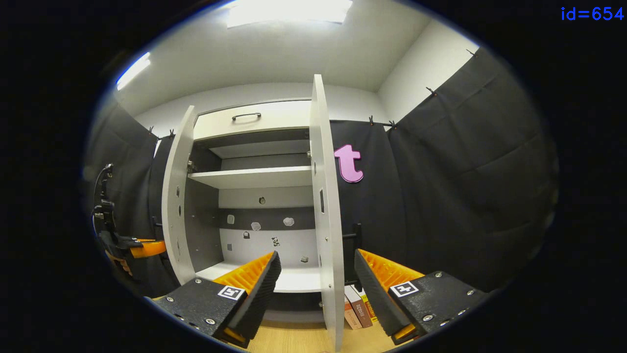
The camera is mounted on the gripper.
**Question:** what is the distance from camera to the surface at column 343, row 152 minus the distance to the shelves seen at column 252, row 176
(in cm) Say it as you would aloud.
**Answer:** fifty-six centimetres

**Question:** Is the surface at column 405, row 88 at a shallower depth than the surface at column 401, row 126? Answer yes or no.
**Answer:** no

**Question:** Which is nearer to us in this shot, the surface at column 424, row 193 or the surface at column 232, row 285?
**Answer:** the surface at column 232, row 285

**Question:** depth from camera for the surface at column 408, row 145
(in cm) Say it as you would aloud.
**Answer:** ninety-eight centimetres

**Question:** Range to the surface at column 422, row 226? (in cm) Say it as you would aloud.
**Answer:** seventy-eight centimetres

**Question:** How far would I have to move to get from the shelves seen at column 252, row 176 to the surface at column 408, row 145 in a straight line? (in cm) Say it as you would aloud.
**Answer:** one hundred six centimetres

